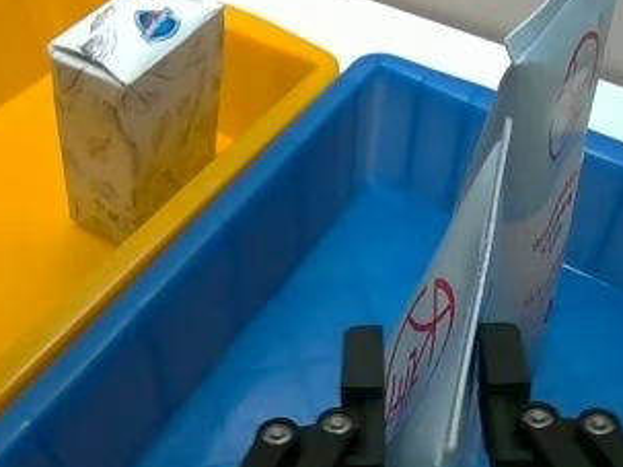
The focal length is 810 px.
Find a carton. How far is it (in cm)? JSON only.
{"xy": [136, 70], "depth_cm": 27.9}
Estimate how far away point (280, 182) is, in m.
0.314
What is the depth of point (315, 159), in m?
0.338
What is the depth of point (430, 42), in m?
0.505
